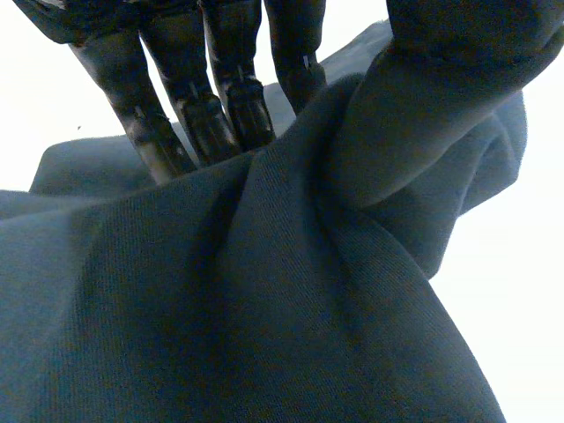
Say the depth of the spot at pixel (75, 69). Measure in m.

0.454 meters

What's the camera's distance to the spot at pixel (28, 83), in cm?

44.2 centimeters

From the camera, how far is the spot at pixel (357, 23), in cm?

54.7 centimeters

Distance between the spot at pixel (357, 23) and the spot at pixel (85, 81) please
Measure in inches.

16.3 inches

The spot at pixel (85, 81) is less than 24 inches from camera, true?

Yes

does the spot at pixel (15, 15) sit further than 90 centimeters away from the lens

No

